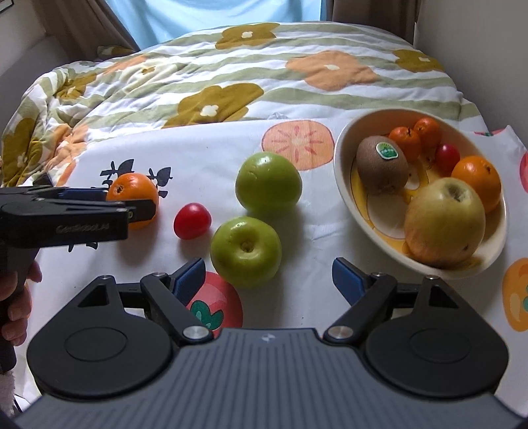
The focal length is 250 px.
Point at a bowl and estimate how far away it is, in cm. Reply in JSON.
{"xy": [343, 185], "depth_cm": 19.2}
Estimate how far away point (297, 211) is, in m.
0.223
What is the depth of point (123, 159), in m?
0.290
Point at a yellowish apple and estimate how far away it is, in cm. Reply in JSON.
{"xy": [444, 222], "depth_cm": 13.9}
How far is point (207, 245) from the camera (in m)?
0.213
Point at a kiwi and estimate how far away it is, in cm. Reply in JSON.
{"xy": [381, 164], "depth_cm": 19.3}
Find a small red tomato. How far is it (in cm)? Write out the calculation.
Position in the image: (191, 220)
Edge pixels: (184, 206), (199, 236)
Size in pixels = √((199 − 184)² + (236 − 206)²) = 34 px
True size ≈ 3.0 cm
Depth = focal length × true size / size in pixels = 250 × 3.0 / 34 = 22.1 cm
